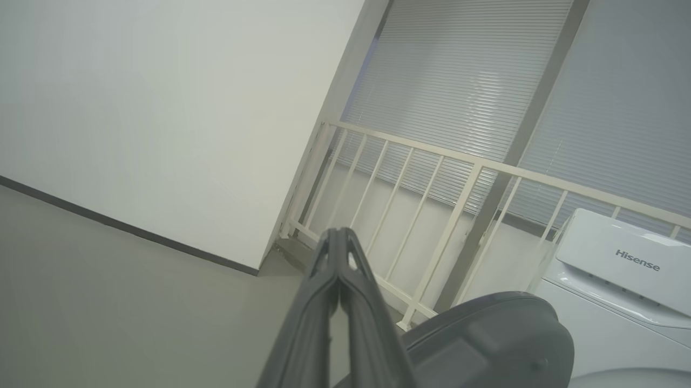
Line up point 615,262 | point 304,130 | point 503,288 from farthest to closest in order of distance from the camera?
1. point 304,130
2. point 503,288
3. point 615,262

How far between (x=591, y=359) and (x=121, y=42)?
170.8 centimetres

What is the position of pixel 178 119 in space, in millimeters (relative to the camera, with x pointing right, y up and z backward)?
(-753, 312, -1135)

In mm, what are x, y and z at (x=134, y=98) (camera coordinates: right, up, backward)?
(-926, 400, -1090)

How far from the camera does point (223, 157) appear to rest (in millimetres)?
1195

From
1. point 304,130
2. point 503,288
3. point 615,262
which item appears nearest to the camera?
point 615,262

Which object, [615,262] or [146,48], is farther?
[146,48]

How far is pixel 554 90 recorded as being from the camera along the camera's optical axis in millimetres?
1057

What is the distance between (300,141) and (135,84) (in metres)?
0.751

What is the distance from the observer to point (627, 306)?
33.5 cm

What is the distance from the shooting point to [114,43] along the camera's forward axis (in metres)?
1.039

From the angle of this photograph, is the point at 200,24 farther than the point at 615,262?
Yes

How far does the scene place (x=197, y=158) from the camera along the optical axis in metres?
1.176

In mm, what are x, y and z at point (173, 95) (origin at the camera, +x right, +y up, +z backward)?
(-767, 418, -1115)

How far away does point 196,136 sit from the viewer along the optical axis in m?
1.161

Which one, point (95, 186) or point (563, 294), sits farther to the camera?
point (95, 186)

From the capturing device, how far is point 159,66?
108.7 cm

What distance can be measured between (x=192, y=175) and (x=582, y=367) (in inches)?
54.00

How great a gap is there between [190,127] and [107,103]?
357mm

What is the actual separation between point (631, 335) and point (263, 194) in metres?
1.225

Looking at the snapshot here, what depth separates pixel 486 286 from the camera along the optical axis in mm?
1004

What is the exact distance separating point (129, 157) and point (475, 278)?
61.58 inches

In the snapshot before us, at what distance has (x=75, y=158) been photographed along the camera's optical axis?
3.557ft
